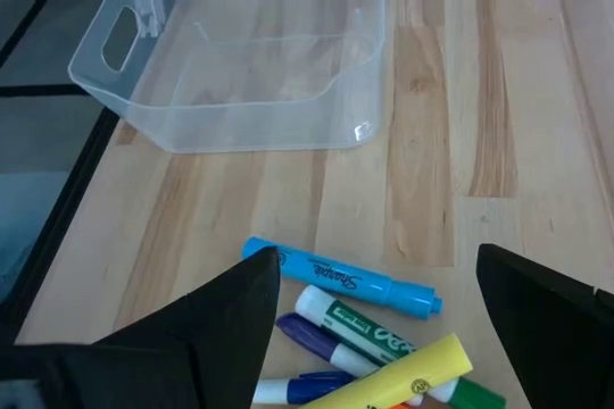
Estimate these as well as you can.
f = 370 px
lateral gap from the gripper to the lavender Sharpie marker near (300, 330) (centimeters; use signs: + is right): -4
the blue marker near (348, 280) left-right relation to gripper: left
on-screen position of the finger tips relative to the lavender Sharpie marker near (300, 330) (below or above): above
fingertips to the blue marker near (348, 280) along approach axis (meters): 0.09
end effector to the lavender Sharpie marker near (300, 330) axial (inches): 3
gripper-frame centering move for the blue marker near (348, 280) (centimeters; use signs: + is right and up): -1, -6
